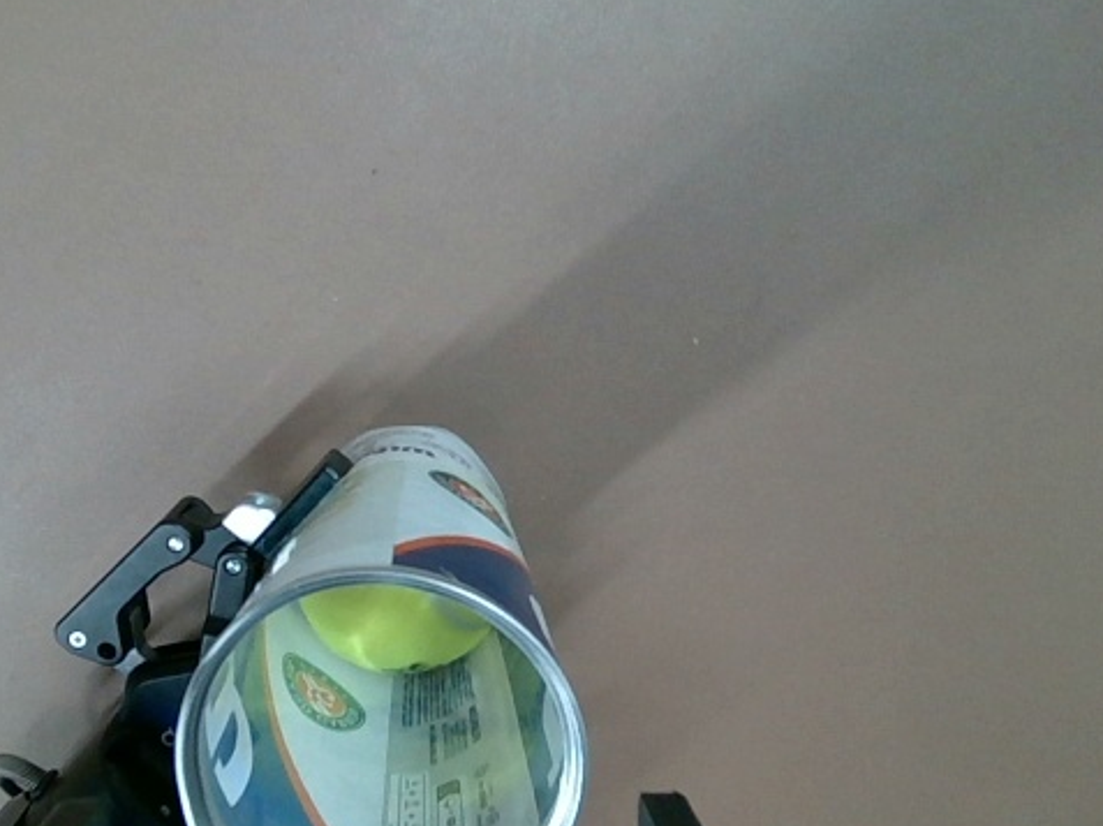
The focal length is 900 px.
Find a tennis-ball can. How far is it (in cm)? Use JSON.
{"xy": [380, 748], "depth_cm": 22.6}
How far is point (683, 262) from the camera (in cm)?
34.2
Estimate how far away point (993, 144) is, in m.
0.33
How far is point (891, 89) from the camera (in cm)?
32.5
